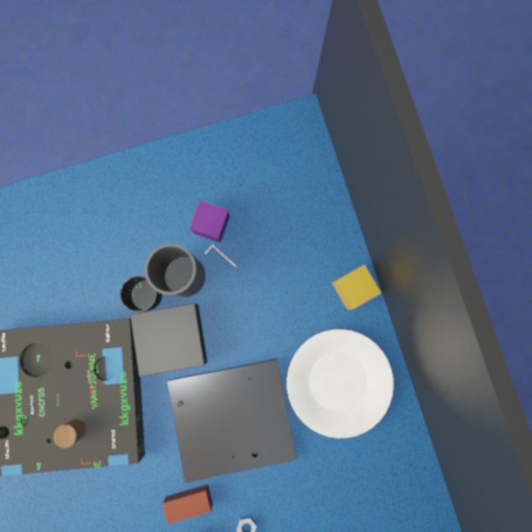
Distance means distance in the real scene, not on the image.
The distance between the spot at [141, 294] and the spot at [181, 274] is 0.07 m.
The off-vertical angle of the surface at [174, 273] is 90 deg.
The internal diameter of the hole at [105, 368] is 0.04 m.
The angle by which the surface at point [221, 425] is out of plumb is 90 deg.
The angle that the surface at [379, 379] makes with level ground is 30 deg.
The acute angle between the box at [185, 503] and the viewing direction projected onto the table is 72 deg.
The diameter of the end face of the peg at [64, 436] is 0.03 m.
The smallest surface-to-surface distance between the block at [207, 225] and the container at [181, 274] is 0.03 m.
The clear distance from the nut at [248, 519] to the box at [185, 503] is 0.05 m.
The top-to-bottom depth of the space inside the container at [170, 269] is 0.11 m.
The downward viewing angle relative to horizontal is 84 deg.
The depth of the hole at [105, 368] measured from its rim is 0.01 m.
